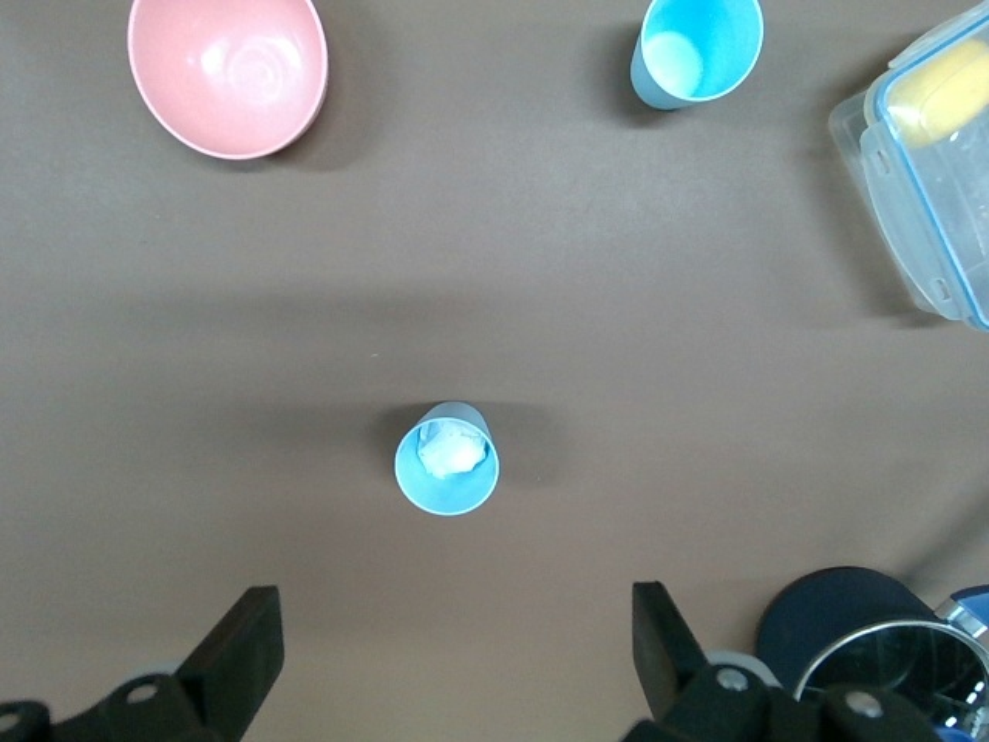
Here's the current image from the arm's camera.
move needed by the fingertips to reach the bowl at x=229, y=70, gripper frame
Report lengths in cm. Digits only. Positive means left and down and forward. [18.7, -25.2, 31.2]
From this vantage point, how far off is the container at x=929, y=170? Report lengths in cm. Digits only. 40.2
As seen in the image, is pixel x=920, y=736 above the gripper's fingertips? no
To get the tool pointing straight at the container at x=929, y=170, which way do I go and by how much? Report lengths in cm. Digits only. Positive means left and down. [-30.6, -16.8]
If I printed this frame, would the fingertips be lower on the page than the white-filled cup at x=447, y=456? yes
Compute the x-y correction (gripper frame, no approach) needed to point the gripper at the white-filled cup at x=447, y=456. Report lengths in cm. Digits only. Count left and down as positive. [2.7, 4.6]
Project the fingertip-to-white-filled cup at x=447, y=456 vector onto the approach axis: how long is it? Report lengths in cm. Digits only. 32.1
